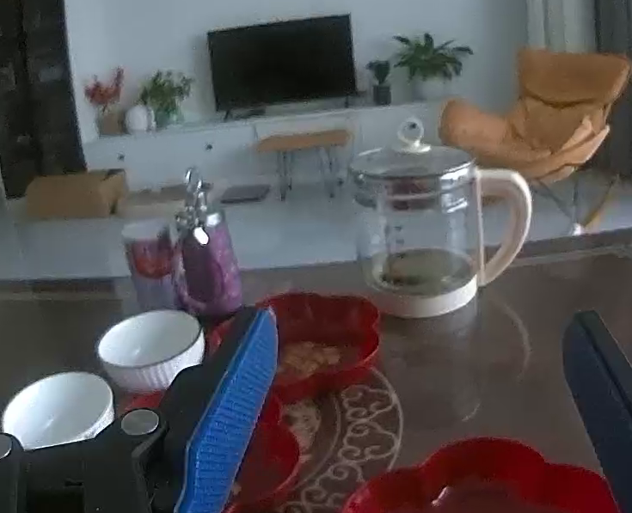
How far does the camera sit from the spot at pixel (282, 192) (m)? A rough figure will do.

Looks like 2.98 m.

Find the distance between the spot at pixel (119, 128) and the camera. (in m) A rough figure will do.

The camera is 3.23 m from the spot at pixel (119, 128).

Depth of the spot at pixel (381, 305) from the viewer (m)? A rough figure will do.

Approximately 0.63 m.

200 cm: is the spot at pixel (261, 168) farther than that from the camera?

yes

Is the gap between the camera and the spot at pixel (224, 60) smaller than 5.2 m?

yes

